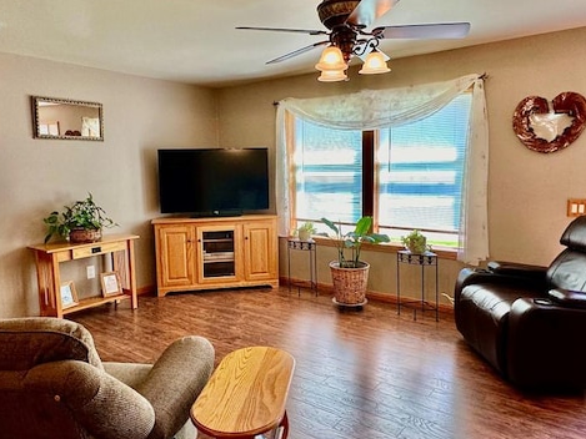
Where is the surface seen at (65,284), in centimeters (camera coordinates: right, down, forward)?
(-219, 63, 395)

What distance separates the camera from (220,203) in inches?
192

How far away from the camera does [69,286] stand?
396 cm

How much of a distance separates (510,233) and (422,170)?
966 millimetres

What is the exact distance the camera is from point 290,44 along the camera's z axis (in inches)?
139

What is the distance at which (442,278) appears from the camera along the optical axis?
4119 mm

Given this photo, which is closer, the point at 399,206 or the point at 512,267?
the point at 512,267

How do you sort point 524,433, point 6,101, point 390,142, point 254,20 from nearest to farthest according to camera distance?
point 524,433, point 254,20, point 6,101, point 390,142

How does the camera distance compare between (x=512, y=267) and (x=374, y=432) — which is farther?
(x=512, y=267)

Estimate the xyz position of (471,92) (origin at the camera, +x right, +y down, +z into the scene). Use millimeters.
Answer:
(1596, -1140, 3809)

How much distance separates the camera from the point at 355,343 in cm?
340

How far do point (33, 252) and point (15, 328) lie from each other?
10.2 feet

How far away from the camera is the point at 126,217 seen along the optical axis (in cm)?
461

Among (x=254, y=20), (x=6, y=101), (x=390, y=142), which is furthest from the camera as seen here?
(x=390, y=142)

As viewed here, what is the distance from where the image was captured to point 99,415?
1146 mm

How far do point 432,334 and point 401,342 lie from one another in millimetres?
341

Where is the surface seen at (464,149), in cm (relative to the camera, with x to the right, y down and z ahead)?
(157, -66, 393)

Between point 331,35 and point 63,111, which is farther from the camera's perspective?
point 63,111

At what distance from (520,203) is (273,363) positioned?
2.85m

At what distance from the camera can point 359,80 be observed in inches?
173

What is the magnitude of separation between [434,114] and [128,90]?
3.21 m

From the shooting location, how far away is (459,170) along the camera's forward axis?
13.1 ft

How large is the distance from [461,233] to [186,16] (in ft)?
9.70
